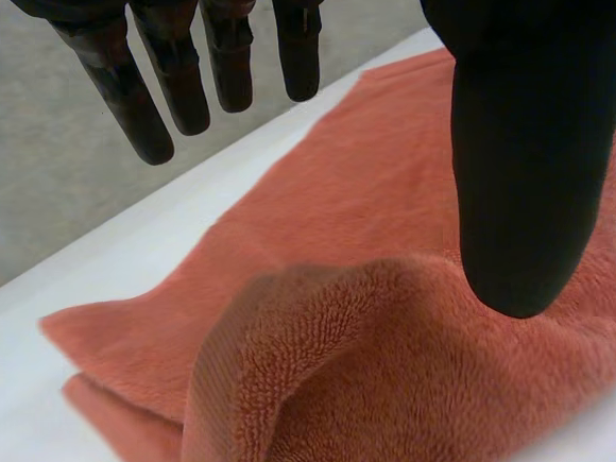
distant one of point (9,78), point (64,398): point (9,78)
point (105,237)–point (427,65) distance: 0.540 metres
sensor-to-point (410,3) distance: 0.838 metres
